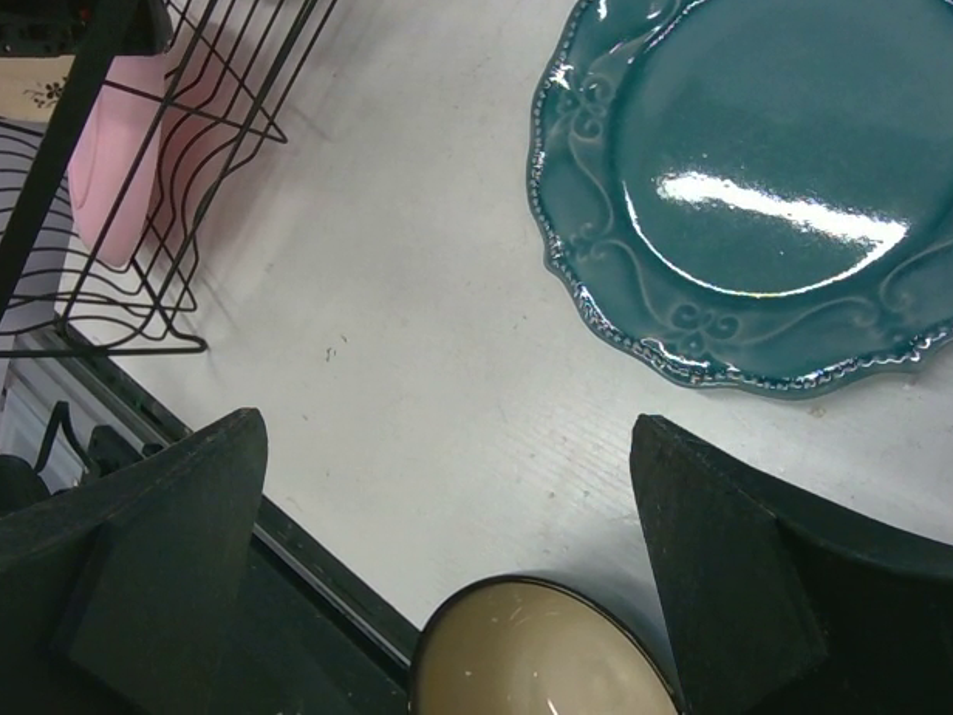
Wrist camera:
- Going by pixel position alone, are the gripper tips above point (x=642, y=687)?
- Yes.
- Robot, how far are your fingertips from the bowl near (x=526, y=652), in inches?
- Something like 7.6 inches.
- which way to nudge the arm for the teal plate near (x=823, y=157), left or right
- The teal plate near (x=823, y=157)? right.
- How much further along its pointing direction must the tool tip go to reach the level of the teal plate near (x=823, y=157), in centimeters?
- Approx. 13.2 centimeters.
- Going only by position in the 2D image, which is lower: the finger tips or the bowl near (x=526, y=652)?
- The bowl near (x=526, y=652) is lower in the 2D image.
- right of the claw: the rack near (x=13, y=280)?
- no
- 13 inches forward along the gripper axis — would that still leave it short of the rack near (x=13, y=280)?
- no
